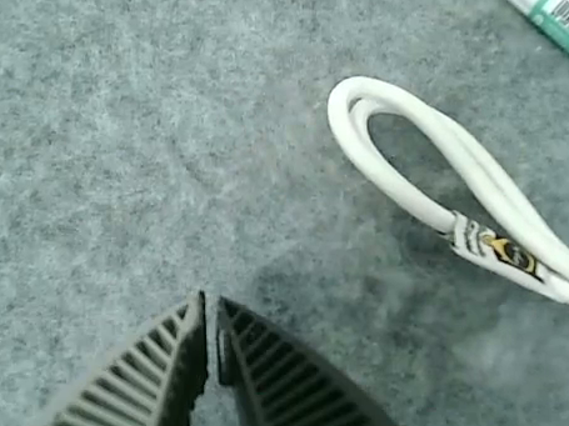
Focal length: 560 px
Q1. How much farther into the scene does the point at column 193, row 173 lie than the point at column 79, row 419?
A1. 8.7cm.

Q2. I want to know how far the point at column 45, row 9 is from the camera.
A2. 19.0cm.

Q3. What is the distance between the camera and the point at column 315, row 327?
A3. 16.1cm.

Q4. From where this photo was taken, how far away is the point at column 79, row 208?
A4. 17.0cm.

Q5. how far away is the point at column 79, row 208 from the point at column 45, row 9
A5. 7.0cm.

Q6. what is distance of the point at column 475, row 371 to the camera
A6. 15.9cm.

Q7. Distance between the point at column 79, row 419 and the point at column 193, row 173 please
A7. 9.8cm.

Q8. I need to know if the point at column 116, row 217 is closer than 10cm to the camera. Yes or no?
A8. No.

